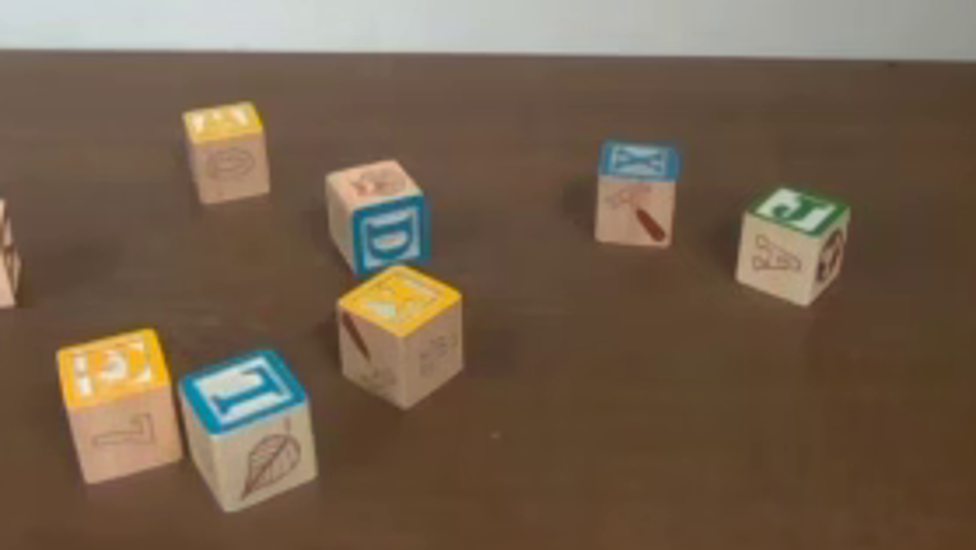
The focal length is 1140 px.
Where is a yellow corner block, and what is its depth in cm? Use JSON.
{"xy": [106, 369], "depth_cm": 34.2}
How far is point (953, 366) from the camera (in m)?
0.39
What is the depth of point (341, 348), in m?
0.40
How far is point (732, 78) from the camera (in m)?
0.60
